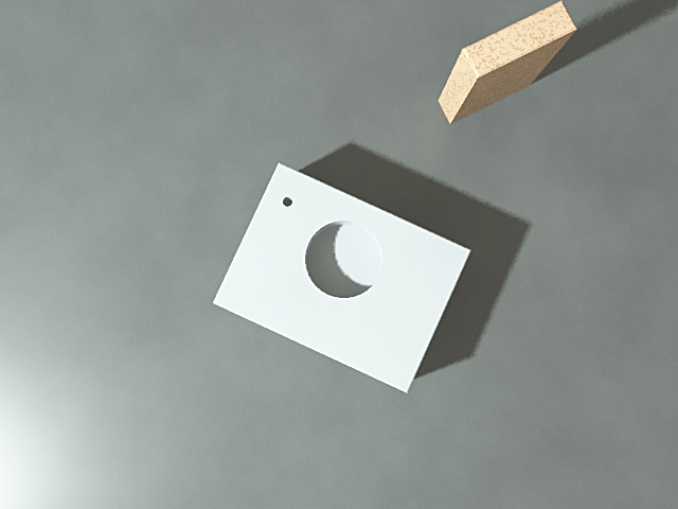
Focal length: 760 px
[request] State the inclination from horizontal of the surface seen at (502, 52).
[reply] Roughly 0°.
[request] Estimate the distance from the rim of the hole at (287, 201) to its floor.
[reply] Roughly 0.7 cm.
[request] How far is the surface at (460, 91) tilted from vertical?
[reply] Roughly 0°.
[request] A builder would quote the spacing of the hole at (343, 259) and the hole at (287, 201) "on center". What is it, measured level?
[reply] Roughly 3.5 cm.
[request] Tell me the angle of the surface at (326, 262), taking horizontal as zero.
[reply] Roughly 0°.
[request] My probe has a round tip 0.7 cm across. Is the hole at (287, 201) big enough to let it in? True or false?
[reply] False.
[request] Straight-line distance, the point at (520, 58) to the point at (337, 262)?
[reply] Roughly 11.7 cm.
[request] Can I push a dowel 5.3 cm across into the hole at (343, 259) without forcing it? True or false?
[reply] False.
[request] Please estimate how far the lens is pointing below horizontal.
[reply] Roughly 86°.
